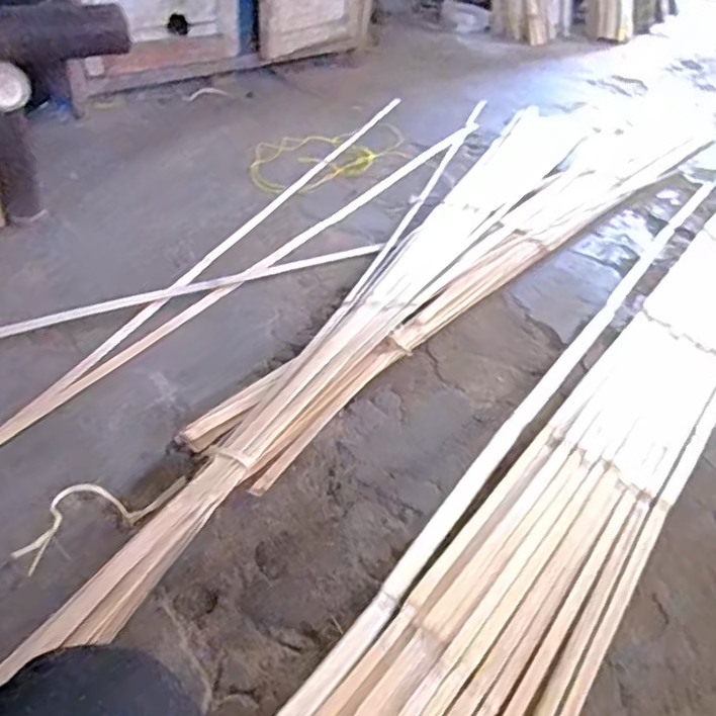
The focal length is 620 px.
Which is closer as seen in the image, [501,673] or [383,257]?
[501,673]

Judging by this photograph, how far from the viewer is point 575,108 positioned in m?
1.893

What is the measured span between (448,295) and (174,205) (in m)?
0.631

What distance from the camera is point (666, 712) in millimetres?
678

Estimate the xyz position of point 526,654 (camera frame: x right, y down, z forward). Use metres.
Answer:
(0.185, 0.326, 0.681)

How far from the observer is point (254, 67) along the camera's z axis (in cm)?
173.6

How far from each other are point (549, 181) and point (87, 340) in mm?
1117

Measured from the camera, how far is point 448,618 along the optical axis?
0.692 m

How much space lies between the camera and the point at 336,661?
1.874 feet

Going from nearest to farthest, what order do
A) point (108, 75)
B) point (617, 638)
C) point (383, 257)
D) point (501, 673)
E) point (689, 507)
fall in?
point (501, 673) < point (617, 638) < point (689, 507) < point (383, 257) < point (108, 75)

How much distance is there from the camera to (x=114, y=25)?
111.3cm

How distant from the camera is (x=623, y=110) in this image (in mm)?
1941

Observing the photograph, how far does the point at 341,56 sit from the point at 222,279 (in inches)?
44.72

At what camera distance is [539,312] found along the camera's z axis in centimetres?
116.5

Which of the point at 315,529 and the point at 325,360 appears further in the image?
the point at 325,360

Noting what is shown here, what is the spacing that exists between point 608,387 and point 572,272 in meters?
0.320

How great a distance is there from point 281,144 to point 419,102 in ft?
1.713

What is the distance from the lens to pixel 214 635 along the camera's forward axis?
27.44 inches

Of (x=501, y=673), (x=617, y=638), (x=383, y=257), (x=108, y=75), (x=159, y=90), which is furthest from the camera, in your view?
(x=159, y=90)

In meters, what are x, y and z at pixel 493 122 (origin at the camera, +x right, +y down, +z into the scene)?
(0.381, -0.663, 1.749)

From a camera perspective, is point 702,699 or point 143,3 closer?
point 702,699

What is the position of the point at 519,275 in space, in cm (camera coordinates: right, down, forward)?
(32.2, -16.4, 123.6)

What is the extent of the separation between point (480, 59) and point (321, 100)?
0.658 meters
